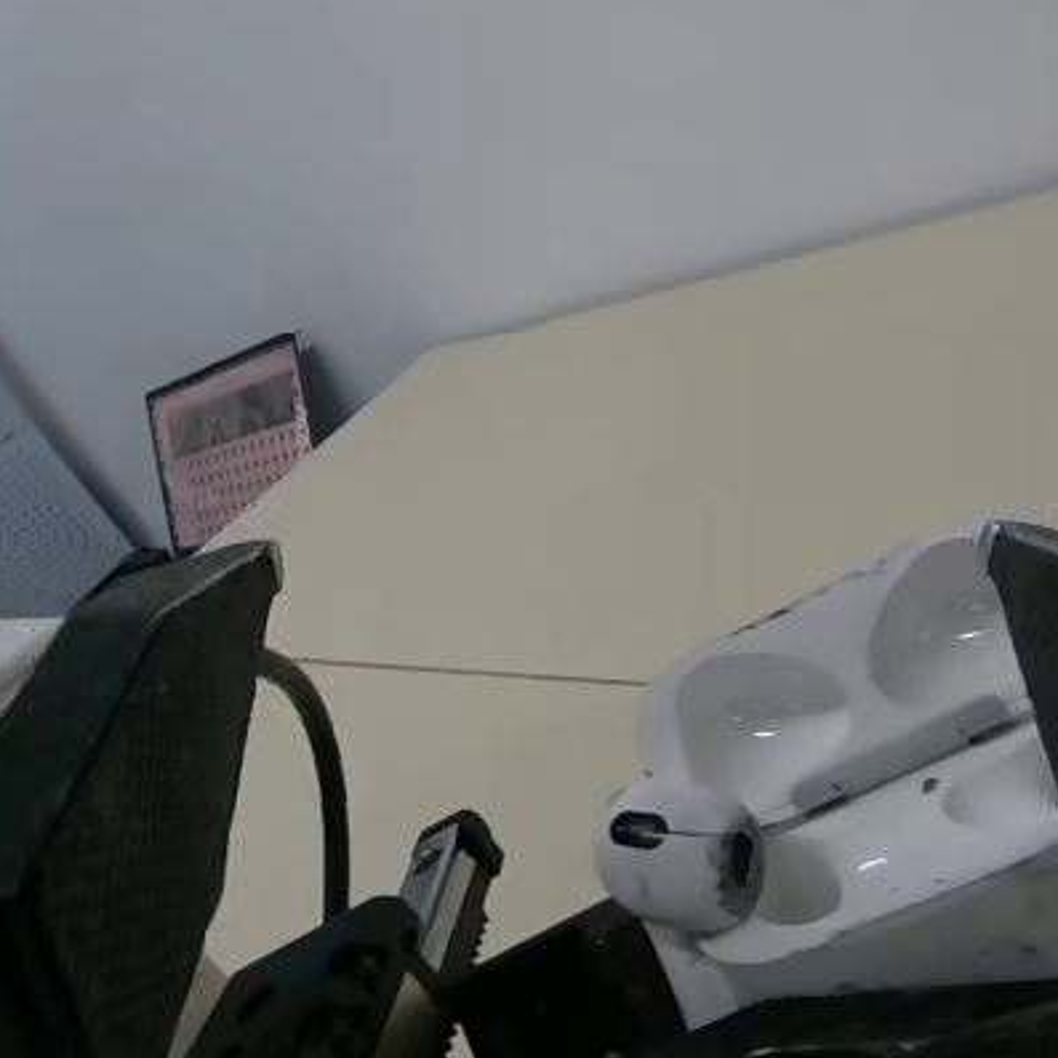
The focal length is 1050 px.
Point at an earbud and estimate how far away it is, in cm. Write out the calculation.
Pixel: (680, 854)
Endpoints: (600, 832), (761, 878)
Apparent size = √((761 - 600)² + (878 - 832)²) = 167 px
Real size ≈ 1.8 cm
Distance from the camera = focal length · real size / apparent size = 1050 · 1.8 / 167 = 11.3 cm
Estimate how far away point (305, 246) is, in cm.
89.0
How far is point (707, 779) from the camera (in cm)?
12.0
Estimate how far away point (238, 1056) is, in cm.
13.5
